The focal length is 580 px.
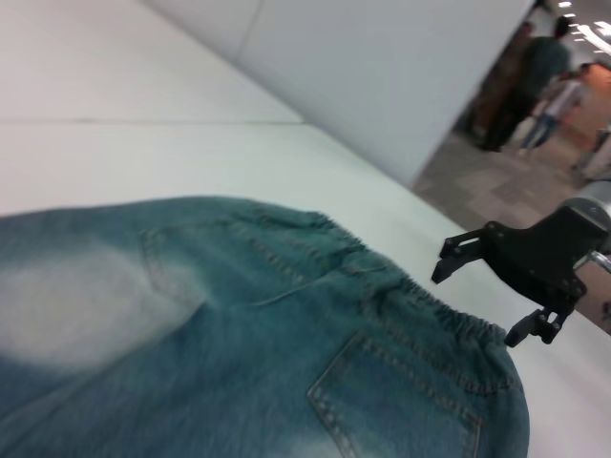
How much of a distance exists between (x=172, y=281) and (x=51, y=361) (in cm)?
11.8

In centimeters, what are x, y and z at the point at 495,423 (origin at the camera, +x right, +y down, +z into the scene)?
(15.0, 14.7, 45.1)

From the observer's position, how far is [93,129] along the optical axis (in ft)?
1.831

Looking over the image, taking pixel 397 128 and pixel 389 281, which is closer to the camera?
pixel 389 281

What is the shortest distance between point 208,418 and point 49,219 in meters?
0.186

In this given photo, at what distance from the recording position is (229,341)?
37.0cm

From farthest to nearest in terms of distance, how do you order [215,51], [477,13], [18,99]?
[215,51], [477,13], [18,99]

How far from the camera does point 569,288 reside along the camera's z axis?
472 mm

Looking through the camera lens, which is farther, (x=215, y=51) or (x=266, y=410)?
(x=215, y=51)

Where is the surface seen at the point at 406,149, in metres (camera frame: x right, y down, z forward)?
(0.170, -0.131, 0.926)

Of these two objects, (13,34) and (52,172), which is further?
(13,34)

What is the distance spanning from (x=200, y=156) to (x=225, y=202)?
0.320 ft

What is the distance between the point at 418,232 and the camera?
770mm

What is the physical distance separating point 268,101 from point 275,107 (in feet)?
0.059

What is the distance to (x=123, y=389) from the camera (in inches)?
11.79

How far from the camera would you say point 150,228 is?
0.453 metres

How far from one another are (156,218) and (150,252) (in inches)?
1.92

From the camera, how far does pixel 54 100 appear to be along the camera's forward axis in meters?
0.570

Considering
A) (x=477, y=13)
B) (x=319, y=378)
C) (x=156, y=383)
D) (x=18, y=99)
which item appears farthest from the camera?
(x=477, y=13)

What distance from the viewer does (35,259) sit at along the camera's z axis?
36.5 cm

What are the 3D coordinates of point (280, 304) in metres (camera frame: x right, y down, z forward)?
(-0.015, 0.057, 0.448)

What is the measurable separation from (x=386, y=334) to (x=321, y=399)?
12.6 centimetres

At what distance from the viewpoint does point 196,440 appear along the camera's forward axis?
12.08 inches
